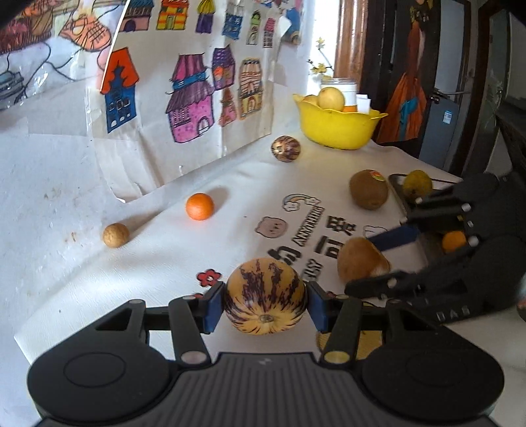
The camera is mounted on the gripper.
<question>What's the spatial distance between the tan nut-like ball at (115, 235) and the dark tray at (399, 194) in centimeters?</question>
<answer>39.6 cm</answer>
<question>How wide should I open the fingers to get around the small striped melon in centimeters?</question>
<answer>5.2 cm</answer>
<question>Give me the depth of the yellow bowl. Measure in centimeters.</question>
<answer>44.8 cm</answer>
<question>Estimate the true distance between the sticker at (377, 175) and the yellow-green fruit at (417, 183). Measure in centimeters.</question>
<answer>8.0 cm</answer>
